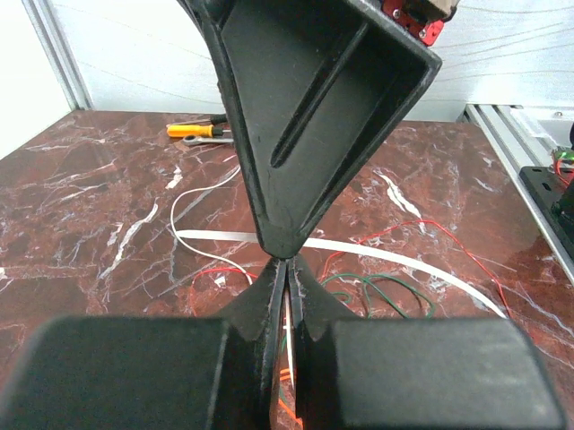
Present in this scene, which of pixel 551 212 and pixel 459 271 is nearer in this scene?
pixel 459 271

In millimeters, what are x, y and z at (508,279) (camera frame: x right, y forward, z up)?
(198, 312, -56)

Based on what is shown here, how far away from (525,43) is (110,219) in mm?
631

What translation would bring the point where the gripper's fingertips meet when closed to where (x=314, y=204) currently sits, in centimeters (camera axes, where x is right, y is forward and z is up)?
(1.5, -3.0, 2.2)

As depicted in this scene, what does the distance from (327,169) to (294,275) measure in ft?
0.119

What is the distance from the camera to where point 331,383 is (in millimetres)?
34

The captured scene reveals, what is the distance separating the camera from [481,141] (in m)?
0.500

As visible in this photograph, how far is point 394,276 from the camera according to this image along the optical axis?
31.9 cm

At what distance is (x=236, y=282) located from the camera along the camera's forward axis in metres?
0.320

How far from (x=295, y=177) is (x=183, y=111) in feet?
2.064

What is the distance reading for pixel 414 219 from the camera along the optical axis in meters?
0.378

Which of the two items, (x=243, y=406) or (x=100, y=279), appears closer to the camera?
(x=243, y=406)

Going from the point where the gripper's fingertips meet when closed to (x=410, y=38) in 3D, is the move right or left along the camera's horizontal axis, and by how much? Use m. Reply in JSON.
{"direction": "right", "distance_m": 0.039}

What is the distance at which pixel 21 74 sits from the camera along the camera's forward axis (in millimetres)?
571

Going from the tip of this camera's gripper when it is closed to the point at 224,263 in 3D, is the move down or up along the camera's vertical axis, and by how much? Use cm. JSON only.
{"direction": "down", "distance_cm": 2.8}

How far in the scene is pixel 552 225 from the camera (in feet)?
1.169

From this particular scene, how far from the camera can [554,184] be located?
1.314 ft

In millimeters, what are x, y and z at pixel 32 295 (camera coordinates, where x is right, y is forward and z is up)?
(-232, 315, -72)

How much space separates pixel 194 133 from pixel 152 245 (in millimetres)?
226

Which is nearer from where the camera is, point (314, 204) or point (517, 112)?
point (314, 204)

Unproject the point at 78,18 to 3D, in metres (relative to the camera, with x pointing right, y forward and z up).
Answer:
(-0.357, 0.591, 0.337)

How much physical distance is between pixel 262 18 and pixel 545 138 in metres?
0.546

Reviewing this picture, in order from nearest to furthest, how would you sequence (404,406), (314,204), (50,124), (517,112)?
(404,406) < (314,204) < (517,112) < (50,124)

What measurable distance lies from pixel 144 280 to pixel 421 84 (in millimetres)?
301

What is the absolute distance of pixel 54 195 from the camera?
17.00 inches

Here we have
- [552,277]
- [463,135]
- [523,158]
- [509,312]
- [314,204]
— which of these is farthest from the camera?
[463,135]

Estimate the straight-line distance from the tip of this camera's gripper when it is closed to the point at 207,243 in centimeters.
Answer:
22.3
